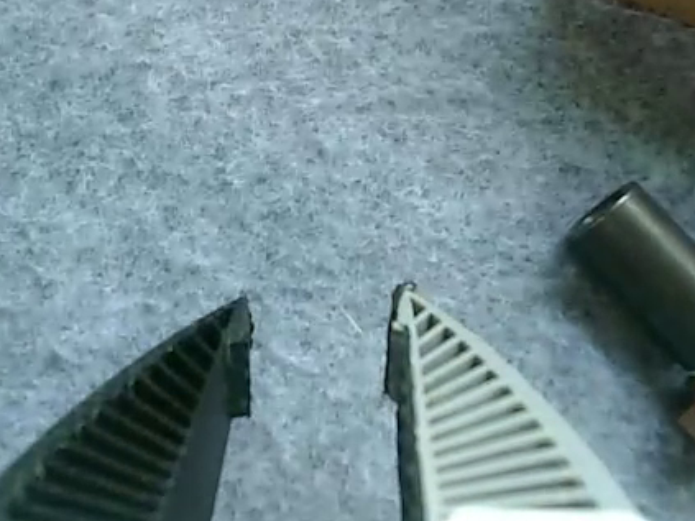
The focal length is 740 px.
Operator: Find the real distance, not the image one, between the point at (363, 503) and the grey carpet at (99, 61). Use millimeters.
Robot: 105
Operator: How far is the grey carpet at (99, 61) from where the picture was taken? Use millimeters.
Robot: 154
Operator: Along the viewing direction, how far away is the point at (363, 503)? Use millimeters.
Robot: 145
Operator: What's the depth to the point at (441, 58)? Use millimeters.
Robot: 159
Operator: Give an estimate of the distance between the point at (46, 124) and the point at (569, 91). Use millimeters.
Robot: 111
Operator: Need depth of the point at (413, 119) from the camera. Use millimeters.
Robot: 157
Operator: How far back from the lens is the point at (89, 135)? Use millimeters.
Robot: 151
